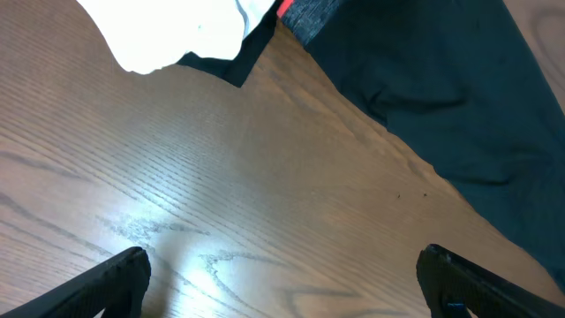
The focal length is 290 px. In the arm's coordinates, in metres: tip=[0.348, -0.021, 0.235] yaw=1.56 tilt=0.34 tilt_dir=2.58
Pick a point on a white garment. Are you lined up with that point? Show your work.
White garment: pixel (154, 30)
Spot straight below the gripper: (245, 153)
Error right in the image ≈ -0.080 m
Error up in the image ≈ 0.117 m
Image right, in the arm's axes = (cos(yaw), sin(yaw)) = (cos(1.56), sin(1.56)) = (0.011, 1.000)
Image up, in the arm's axes = (-sin(yaw), cos(yaw)) = (-1.000, 0.011)
Move = error right * image right + error up * image up = -0.080 * (0.011, 1.000) + 0.117 * (-1.000, 0.011) = (-0.118, -0.079) m
Target = tip + move = (0.348, -0.021) + (-0.118, -0.079) = (0.230, -0.100) m
Distance to move = sqrt((-0.118)^2 + (-0.079)^2) = 0.142 m
Lined up (within 0.02 m)? 0.142 >= 0.02, so no
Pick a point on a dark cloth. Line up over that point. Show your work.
Dark cloth: pixel (428, 61)
Spot straight below the gripper: (245, 153)
Error right in the image ≈ 0.207 m
Error up in the image ≈ 0.107 m
Image right, in the arm's axes = (cos(yaw), sin(yaw)) = (cos(1.56), sin(1.56)) = (0.011, 1.000)
Image up, in the arm's axes = (-sin(yaw), cos(yaw)) = (-1.000, 0.011)
Move = error right * image right + error up * image up = 0.207 * (0.011, 1.000) + 0.107 * (-1.000, 0.011) = (-0.105, 0.208) m
Target = tip + move = (0.348, -0.021) + (-0.105, 0.208) = (0.243, 0.187) m
Distance to move = sqrt((-0.105)^2 + 0.208^2) = 0.233 m
Lined up before moving (within 0.02 m)? 0.233 >= 0.02, so no
